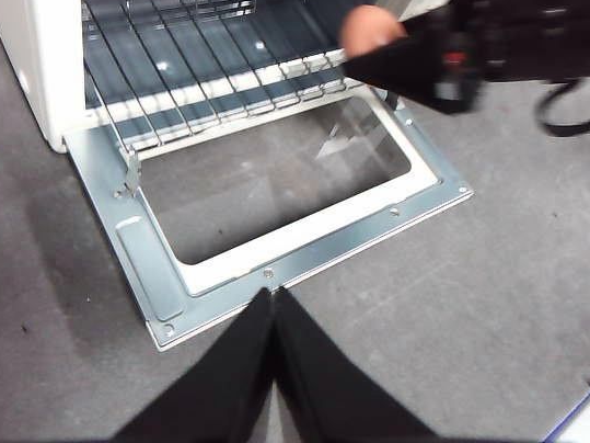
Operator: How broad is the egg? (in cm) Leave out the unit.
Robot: 4
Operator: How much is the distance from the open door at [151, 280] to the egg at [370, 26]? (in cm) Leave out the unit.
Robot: 22
